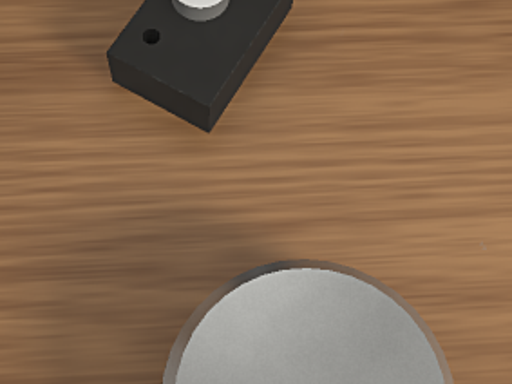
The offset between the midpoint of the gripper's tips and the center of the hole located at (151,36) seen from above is 16 centimetres.
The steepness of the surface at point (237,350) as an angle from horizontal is 0°.
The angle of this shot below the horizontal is 68°.
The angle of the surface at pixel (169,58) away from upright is 90°.
